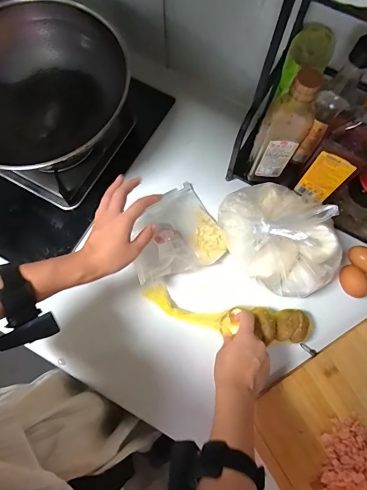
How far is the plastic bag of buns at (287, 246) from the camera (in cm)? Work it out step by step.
Edge pixels: (225, 240), (338, 240)
Physical size ≈ 18.0 cm
Apparent size = 338 - 225 = 113 px
Focal length ≈ 340 px
Depth = focal length * physical size / apparent size = 340 * 18.0 / 113 = 54.2 cm
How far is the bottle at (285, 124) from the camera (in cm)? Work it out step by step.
Edge pixels: (314, 69), (258, 181)
Physical size ≈ 18.7 cm
Apparent size = sqrt((314 - 258)^2 + (181 - 69)^2) = 125 px
Depth = focal length * physical size / apparent size = 340 * 18.7 / 125 = 50.9 cm
